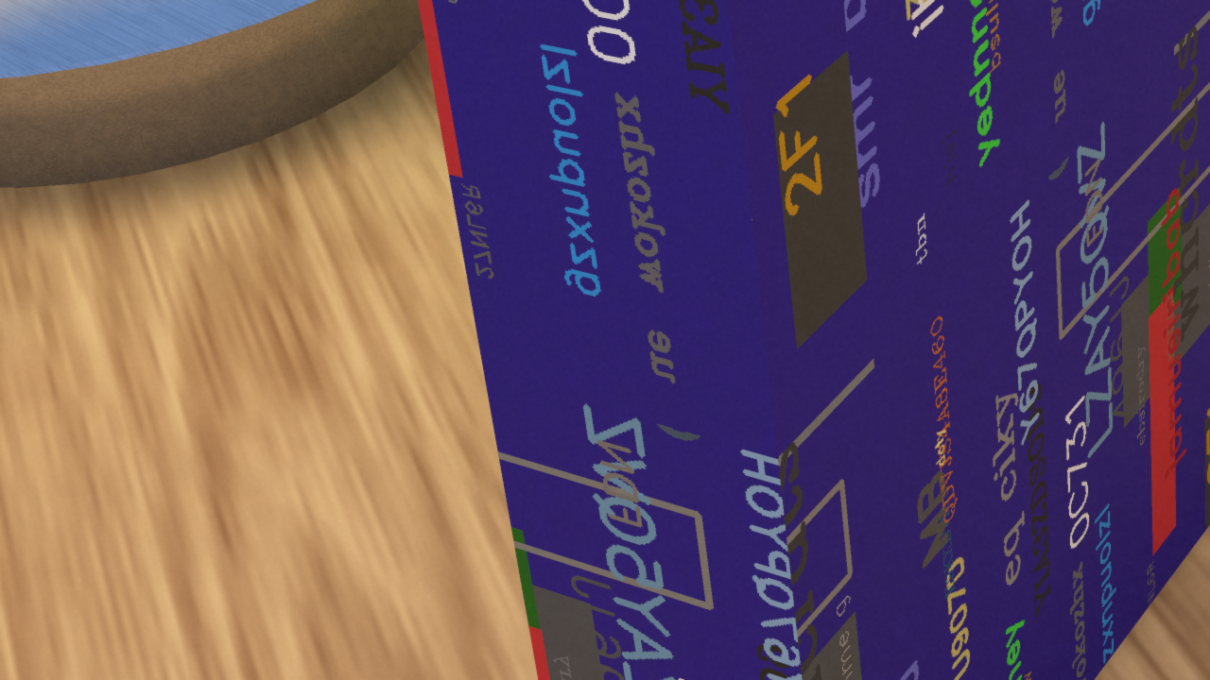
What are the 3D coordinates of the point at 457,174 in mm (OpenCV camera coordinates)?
(-22, -24, 396)

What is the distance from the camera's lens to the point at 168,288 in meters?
0.681

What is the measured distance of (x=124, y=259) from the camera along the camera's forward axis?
2.283 feet

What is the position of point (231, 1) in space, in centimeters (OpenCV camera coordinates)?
(-11.1, -10.1, 81.0)

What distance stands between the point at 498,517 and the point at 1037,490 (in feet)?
0.488

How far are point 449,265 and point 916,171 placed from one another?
0.281m

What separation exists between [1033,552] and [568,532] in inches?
3.76

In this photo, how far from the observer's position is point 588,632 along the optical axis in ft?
1.426

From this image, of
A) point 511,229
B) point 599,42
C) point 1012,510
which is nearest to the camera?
point 599,42

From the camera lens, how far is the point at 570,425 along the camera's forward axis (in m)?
0.411

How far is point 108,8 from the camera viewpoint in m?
0.816

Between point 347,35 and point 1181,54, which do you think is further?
point 347,35

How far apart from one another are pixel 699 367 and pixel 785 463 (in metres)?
0.019

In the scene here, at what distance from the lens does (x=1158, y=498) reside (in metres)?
0.521

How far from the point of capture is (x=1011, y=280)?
1.449 feet

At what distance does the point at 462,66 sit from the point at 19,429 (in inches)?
11.13

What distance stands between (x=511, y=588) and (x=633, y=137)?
0.206 meters

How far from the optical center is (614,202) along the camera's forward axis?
381 millimetres

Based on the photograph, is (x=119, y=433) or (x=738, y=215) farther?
(x=119, y=433)

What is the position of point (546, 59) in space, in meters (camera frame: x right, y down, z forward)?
(-0.008, -0.039, 0.374)

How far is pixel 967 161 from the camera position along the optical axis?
0.419 metres

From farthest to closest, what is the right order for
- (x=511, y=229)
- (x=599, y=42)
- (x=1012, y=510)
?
(x=1012, y=510)
(x=511, y=229)
(x=599, y=42)
